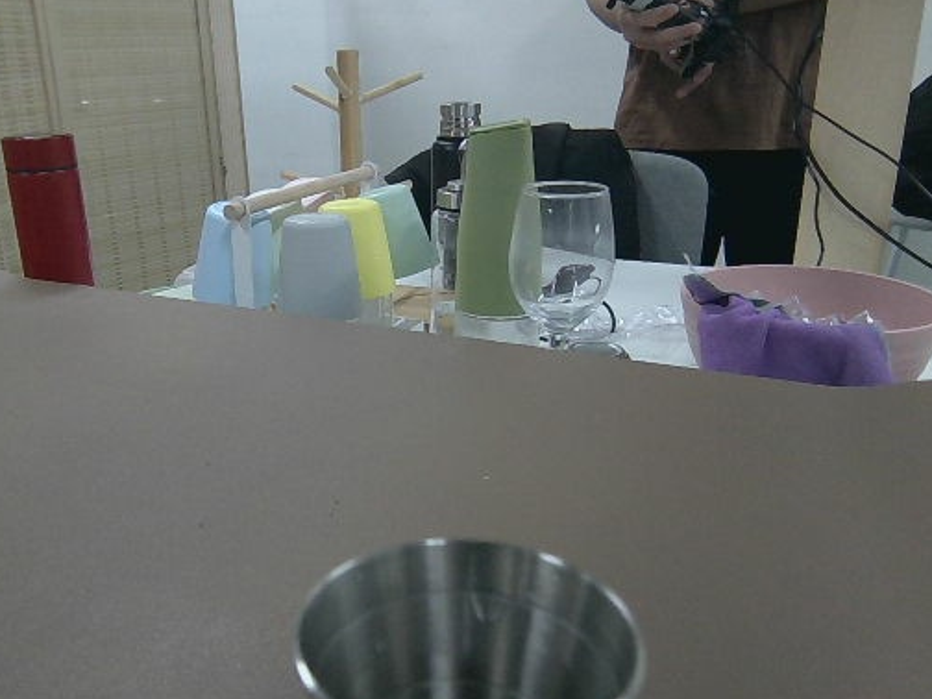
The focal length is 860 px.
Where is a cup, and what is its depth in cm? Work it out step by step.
Pixel: (472, 668)
Edge pixels: (298, 673), (642, 673)
Span in the image = 642 − 298 = 344 px
True span ≈ 8.8 cm
Depth = focal length × true span ÷ span in the image = 860 × 8.8 ÷ 344 = 22.0 cm
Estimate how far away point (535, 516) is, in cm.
36.7
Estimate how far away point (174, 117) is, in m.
1.857
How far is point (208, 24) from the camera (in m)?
1.890
